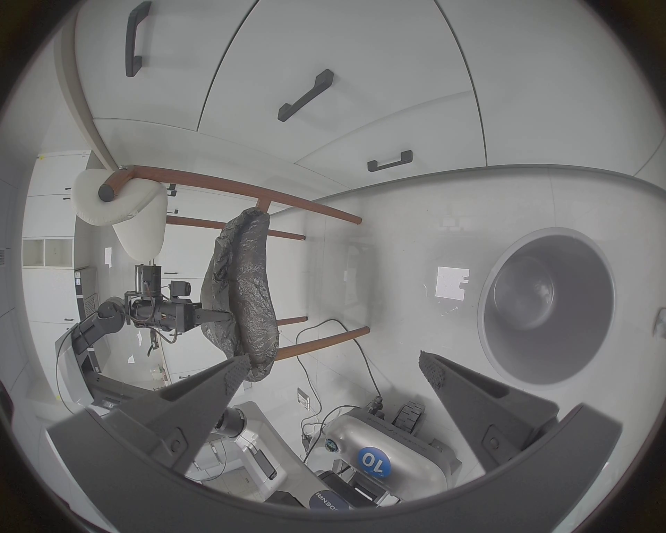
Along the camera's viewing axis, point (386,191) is 58.6cm out.
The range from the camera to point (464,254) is 41.8cm.
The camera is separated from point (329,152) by 33.8cm.
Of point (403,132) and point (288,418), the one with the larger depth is point (288,418).
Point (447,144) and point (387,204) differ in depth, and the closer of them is point (447,144).
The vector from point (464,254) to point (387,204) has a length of 30.1cm.
